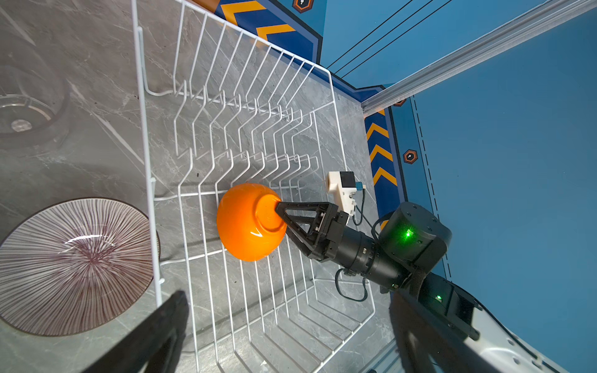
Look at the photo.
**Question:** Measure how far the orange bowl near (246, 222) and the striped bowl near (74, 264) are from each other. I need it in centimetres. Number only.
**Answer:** 18.9

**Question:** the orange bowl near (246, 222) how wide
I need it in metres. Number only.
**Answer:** 0.088

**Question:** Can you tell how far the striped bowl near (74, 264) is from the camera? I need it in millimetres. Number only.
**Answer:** 230

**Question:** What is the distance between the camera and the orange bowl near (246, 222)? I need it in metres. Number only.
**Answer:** 0.285

